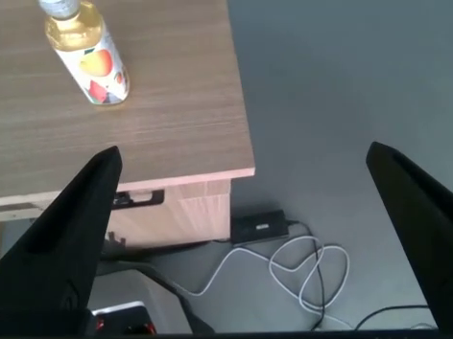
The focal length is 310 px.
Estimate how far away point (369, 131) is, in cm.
128.5
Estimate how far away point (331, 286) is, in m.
1.056
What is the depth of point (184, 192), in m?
0.546
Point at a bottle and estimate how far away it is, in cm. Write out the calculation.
Location: (81, 41)
Endpoints: (61, 59), (110, 37)
Size in pixels = √((110 − 61)² + (59 − 37)²) = 54 px
Real size ≈ 6.4 cm
Distance from the camera = focal length × real size / size in pixels = 310 × 6.4 / 54 = 36.7 cm
